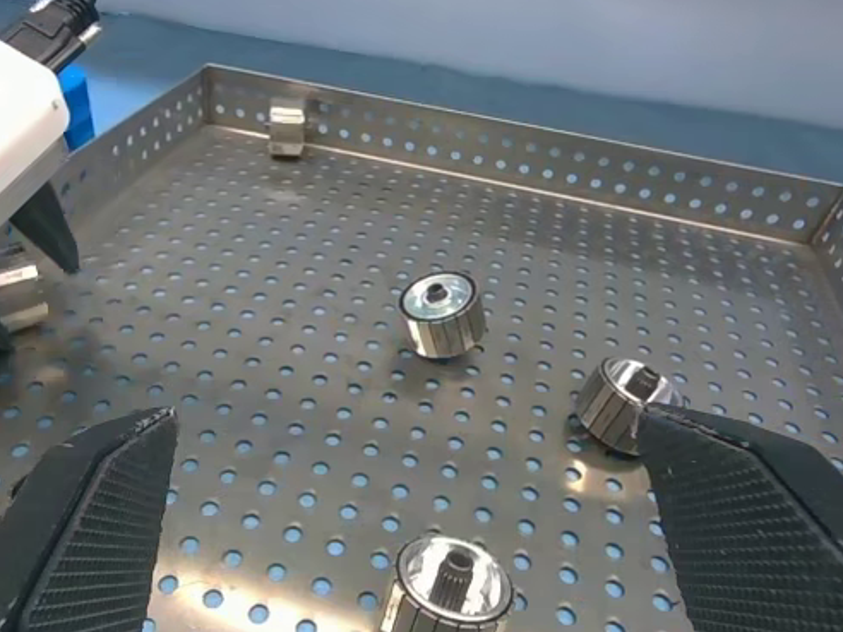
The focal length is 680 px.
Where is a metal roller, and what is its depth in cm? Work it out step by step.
Pixel: (442, 304)
Edges: (431, 274), (458, 355)
Size in the image = sqrt((458 - 431)^2 + (355 - 274)^2) = 85 px
True size: about 3.9 cm
Distance from the camera = focal length * true size / size in the image = 680 * 3.9 / 85 = 31.2 cm
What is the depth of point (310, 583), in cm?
22.3
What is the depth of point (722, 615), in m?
0.081
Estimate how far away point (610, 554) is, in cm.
24.0
